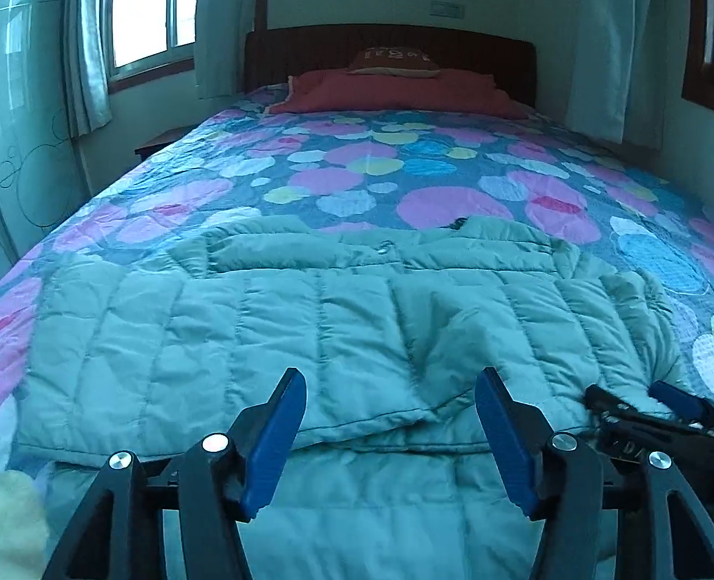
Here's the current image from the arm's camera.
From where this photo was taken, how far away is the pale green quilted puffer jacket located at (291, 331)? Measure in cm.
20.8 centimetres
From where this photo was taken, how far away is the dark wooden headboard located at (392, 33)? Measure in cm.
131.0 centimetres
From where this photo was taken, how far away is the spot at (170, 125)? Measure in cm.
161.1 centimetres
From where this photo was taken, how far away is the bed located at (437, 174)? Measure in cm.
53.1 centimetres
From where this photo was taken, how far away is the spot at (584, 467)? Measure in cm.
5.8 centimetres
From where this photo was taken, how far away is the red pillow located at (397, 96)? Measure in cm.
111.1 centimetres
